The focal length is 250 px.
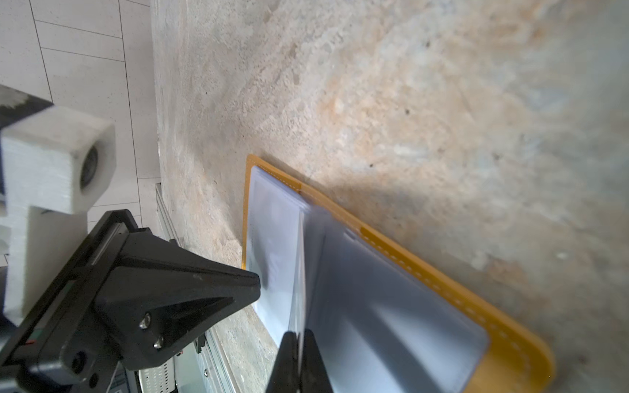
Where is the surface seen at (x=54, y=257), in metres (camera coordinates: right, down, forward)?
(-0.126, 0.027, 0.108)

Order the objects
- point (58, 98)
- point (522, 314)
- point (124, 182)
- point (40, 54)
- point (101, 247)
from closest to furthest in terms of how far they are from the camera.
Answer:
point (522, 314) < point (101, 247) < point (40, 54) < point (58, 98) < point (124, 182)

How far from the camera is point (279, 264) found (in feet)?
0.507

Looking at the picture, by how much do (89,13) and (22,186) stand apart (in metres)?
0.562

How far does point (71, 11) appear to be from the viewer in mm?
414

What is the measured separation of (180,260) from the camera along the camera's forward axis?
0.140 metres

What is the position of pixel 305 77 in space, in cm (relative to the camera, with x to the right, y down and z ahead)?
(-0.5, -5.6, 12.5)

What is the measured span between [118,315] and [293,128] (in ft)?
0.420

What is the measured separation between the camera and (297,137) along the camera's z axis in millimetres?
135

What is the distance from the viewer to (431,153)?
82 mm

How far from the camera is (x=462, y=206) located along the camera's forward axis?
0.251 feet

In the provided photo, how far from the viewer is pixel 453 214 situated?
3.10 inches

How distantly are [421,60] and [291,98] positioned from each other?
7.2cm

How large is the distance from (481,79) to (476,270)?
5.0 cm

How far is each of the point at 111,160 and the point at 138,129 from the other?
54.2 cm

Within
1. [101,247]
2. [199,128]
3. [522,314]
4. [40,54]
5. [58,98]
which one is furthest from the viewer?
[58,98]

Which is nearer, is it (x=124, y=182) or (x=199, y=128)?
(x=199, y=128)

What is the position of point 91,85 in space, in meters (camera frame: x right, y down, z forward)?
(-0.454, -0.211, 0.467)

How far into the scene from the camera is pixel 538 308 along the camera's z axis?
0.217ft

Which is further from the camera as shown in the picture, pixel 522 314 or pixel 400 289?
pixel 400 289

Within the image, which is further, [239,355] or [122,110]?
[122,110]

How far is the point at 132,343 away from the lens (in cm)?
12.9
